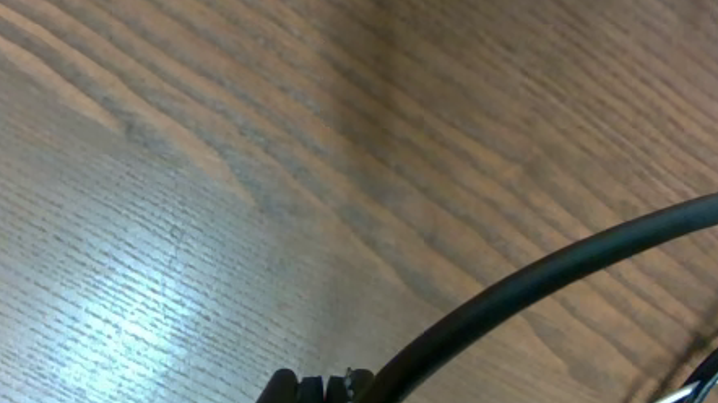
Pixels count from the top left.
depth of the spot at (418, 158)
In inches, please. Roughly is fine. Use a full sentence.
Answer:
The distance between the lens and the spot at (418, 158) is 9 in.
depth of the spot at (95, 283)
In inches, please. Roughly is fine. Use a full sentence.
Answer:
The distance between the lens and the spot at (95, 283) is 8 in.
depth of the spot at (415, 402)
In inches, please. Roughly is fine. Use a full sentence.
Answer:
The distance between the lens and the spot at (415, 402) is 9 in.
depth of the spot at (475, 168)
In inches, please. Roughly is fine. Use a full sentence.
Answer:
The distance between the lens and the spot at (475, 168) is 9 in.
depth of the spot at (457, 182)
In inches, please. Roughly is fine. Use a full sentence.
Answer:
The distance between the lens and the spot at (457, 182) is 9 in.
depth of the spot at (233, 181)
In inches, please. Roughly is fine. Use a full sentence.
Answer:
The distance between the lens and the spot at (233, 181) is 8 in.
